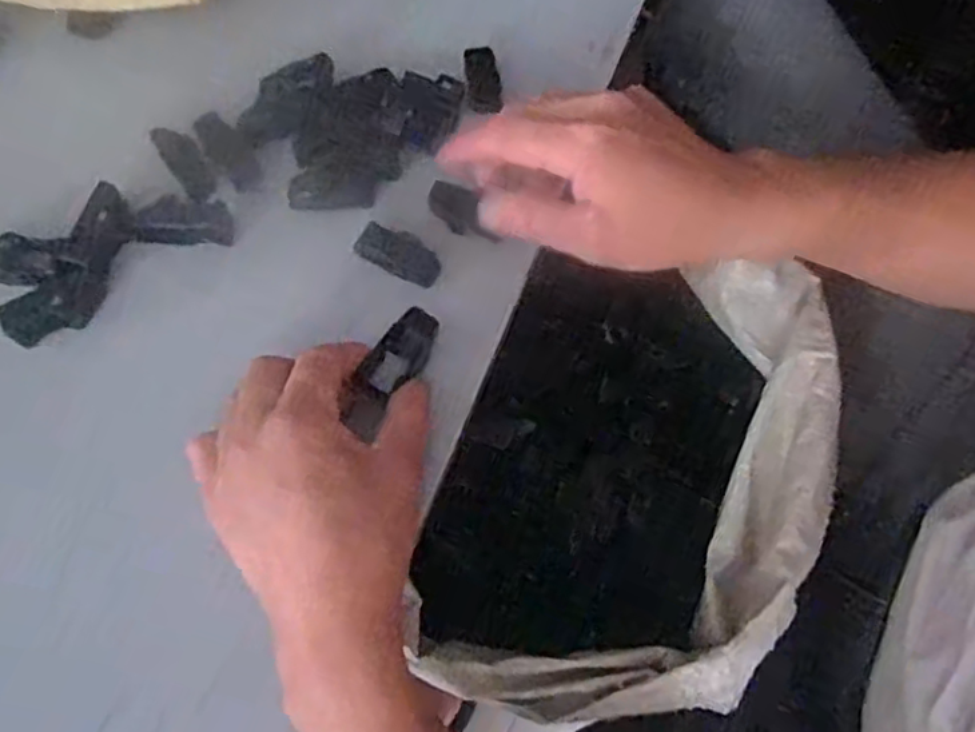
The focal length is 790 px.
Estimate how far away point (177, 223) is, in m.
0.419
